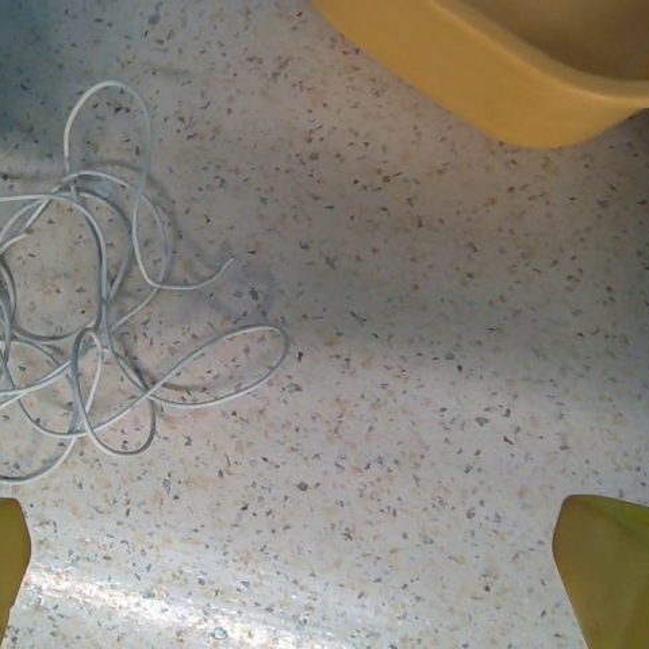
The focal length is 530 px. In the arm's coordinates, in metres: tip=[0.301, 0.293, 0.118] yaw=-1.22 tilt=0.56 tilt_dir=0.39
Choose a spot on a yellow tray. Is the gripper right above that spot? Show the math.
Yellow tray: pixel (542, 73)
Going straight down, the gripper lands at: (295, 452)
Gap right in the picture ≈ 0.067 m
Gap up in the picture ≈ 0.105 m
Picture right, in the arm's axes = (cos(yaw), sin(yaw)) = (cos(-1.22), sin(-1.22)) = (0.344, -0.939)
Picture up, in the arm's axes = (-sin(yaw), cos(yaw)) = (0.939, 0.344)
Move = gap right × picture right + gap up × picture up = 0.067 × (0.344, -0.939) + 0.105 × (0.939, 0.344) = (0.122, -0.027) m
Goal = tip + move = (0.301, 0.293) + (0.122, -0.027) = (0.423, 0.266) m
Distance to move = √(0.122² + (-0.027)²) = 0.125 m
Lined up (within 0.02 m)? 0.125 ≥ 0.02, so no
